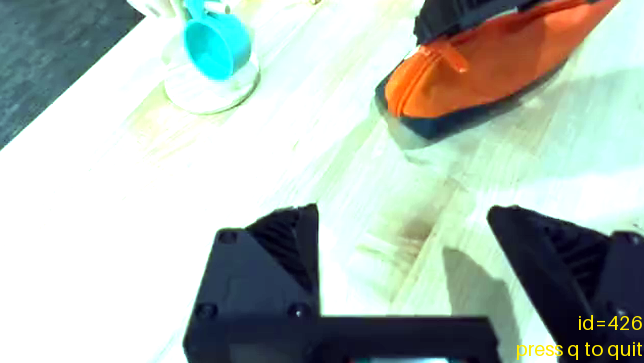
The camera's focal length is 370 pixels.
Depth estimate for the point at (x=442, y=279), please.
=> The point at (x=442, y=279) sits about 0.292 m away.
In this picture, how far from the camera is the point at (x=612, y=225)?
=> 0.301 m from the camera.
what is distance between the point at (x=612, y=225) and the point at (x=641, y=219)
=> Straight line: 0.023 m.
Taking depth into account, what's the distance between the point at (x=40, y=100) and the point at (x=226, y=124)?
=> Looks like 1.665 m.
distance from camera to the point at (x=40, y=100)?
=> About 1.583 m from the camera.
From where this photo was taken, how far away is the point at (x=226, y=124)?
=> Close to 0.373 m.
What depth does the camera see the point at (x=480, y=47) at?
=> Somewhere near 0.284 m.
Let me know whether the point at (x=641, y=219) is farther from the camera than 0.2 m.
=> yep
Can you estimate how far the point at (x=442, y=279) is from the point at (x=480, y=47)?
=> Straight line: 0.181 m.
